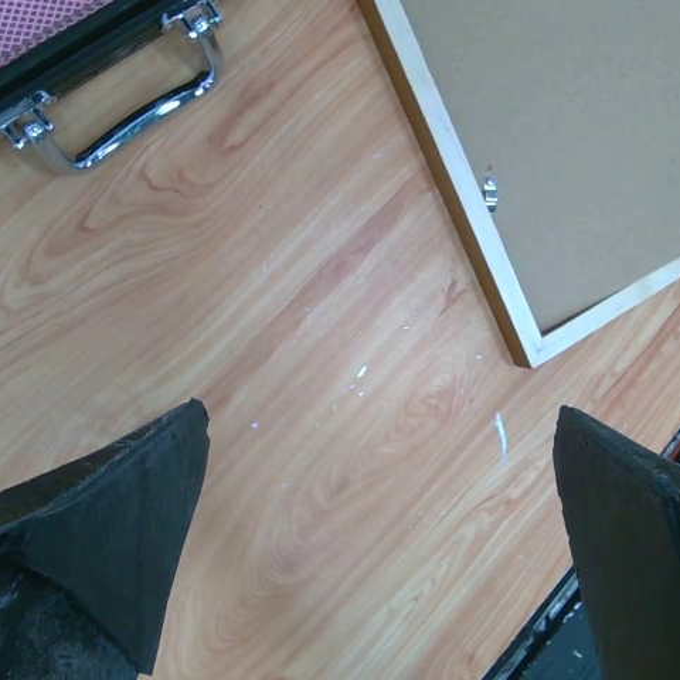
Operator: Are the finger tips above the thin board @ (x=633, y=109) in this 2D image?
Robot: no
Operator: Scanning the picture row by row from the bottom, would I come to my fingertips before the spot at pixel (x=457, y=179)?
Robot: yes
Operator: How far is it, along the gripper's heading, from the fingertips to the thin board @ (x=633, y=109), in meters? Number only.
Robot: 0.303
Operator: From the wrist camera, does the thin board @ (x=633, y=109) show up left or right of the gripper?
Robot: right
